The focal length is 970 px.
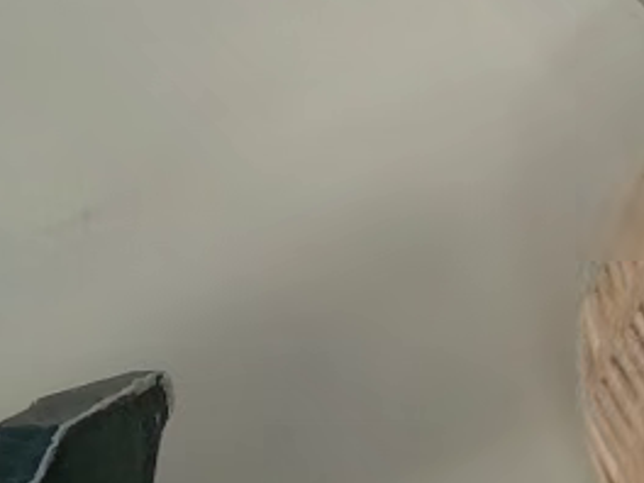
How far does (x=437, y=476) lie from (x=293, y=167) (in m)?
0.112

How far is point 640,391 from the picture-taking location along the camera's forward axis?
0.744 feet

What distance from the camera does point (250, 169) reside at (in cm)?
31.2

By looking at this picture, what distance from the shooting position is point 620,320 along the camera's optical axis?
0.236 meters

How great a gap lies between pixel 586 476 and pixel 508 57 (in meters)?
0.161

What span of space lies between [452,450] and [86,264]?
4.70 inches

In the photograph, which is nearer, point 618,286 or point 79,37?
point 618,286

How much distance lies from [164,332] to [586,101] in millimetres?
170

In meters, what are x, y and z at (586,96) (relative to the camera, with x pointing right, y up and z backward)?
(0.095, 0.052, -0.341)

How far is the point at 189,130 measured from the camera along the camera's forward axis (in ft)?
1.048

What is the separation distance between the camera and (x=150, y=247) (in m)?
0.294

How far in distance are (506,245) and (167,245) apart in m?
0.104

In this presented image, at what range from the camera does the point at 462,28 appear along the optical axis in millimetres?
357

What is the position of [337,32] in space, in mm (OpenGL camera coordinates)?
(6, 74, -349)

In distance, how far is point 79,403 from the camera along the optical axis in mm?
86

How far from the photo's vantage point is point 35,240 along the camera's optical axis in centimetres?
29.3

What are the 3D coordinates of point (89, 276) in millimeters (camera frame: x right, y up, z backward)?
(-67, -11, -287)

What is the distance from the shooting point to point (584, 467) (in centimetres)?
25.9

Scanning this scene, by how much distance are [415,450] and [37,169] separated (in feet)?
0.477
